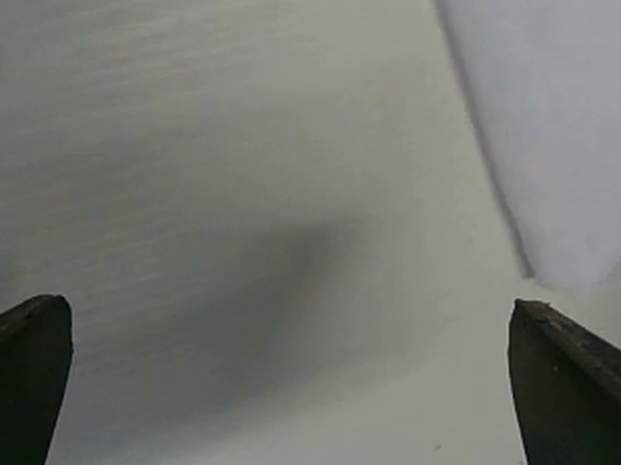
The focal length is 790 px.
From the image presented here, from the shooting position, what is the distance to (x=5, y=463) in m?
0.120

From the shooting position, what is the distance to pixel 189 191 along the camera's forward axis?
0.605 feet

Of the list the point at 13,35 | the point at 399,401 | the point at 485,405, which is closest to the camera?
the point at 13,35

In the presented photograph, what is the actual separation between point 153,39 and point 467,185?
9.9 cm

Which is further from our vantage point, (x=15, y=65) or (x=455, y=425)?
(x=455, y=425)

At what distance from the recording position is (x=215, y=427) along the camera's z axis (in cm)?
22.5

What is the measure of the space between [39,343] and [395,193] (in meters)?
0.107

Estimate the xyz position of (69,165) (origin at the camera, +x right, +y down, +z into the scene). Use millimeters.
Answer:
(-52, -14, 169)

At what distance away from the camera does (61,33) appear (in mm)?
155

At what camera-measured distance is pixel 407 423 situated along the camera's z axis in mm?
260

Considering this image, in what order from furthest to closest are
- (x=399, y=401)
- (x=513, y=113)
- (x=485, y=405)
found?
1. (x=485, y=405)
2. (x=399, y=401)
3. (x=513, y=113)

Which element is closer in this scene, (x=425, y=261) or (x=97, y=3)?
(x=97, y=3)

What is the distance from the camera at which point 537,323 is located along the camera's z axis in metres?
0.130

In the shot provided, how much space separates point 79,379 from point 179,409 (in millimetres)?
31

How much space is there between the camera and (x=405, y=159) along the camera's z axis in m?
0.206

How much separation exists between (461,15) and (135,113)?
0.270 feet

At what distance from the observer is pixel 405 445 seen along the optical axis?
0.869ft

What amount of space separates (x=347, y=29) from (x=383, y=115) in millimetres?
25

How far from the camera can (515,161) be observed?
0.727ft

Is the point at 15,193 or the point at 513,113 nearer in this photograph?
the point at 15,193

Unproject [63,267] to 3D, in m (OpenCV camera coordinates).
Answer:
(-0.057, 0.008, 0.181)

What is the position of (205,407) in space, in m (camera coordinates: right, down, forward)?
(-0.029, 0.049, 0.219)

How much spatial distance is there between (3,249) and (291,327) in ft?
0.264
